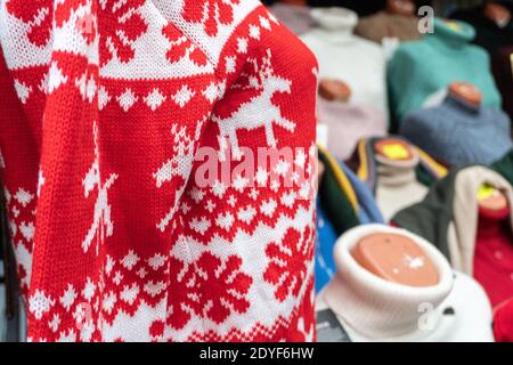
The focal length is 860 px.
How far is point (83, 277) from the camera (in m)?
1.07
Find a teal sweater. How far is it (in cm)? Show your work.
Pixel: (438, 69)
Edge pixels: (389, 86), (486, 53)
Size in pixels = √((486 − 389)² + (86 − 53)²) = 102 px
Physical size ≈ 34.0 cm
Distance = focal length × physical size ÷ size in pixels = 860 × 34.0 ÷ 102 = 286.7 cm
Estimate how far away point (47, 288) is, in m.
1.05
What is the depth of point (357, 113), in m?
2.71
